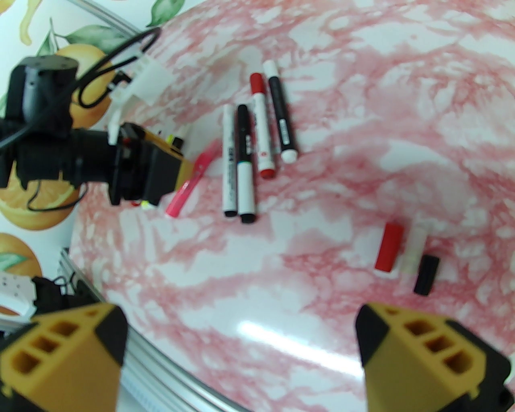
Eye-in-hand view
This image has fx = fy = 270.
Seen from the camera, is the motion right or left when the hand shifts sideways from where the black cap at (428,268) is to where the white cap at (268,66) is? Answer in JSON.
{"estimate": "left"}

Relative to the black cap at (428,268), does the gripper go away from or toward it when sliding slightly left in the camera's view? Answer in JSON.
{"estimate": "away from"}

